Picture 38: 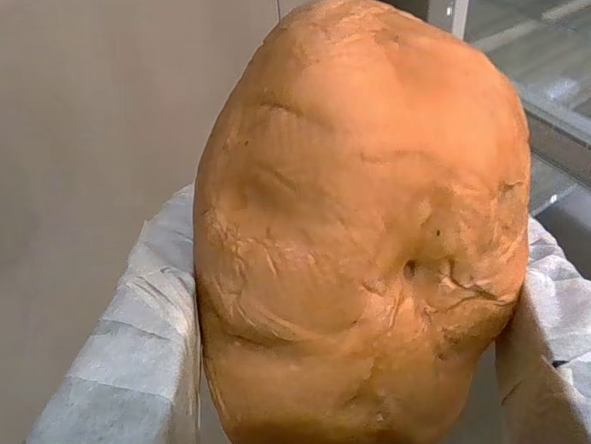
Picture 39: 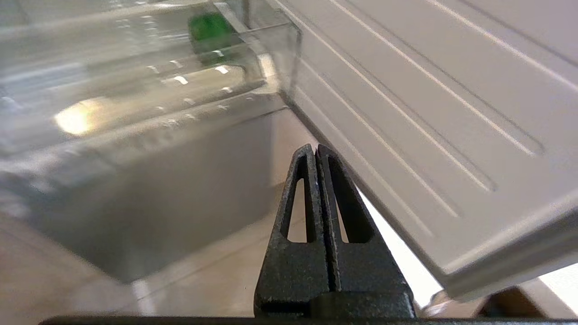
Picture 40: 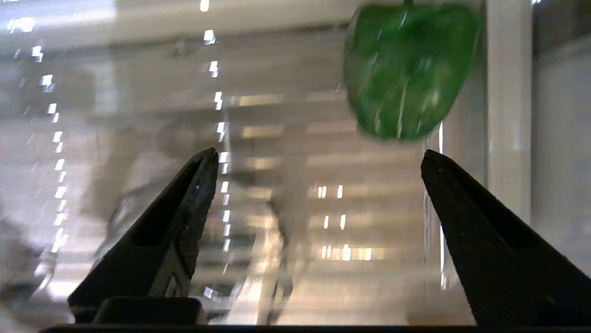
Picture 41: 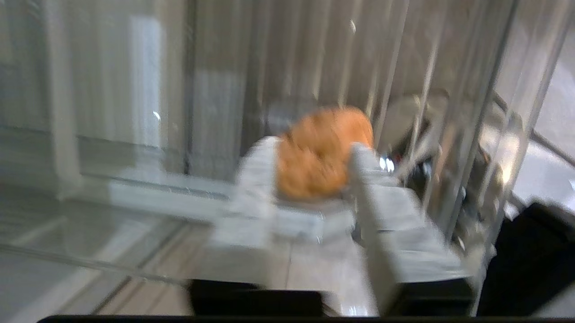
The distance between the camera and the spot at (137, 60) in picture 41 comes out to 28.1 cm.
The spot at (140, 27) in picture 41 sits 27.4 cm from the camera.
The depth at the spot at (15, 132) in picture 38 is 29.5 cm.
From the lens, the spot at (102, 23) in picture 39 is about 54.5 cm away.
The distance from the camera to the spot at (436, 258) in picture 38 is 11.3 cm.
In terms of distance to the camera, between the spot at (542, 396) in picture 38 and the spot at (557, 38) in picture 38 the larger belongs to the spot at (557, 38) in picture 38.
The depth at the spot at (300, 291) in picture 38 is 10.8 cm.
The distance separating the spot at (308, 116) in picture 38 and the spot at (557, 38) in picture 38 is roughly 57.7 cm.
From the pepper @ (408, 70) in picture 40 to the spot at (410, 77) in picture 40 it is 0.4 cm.
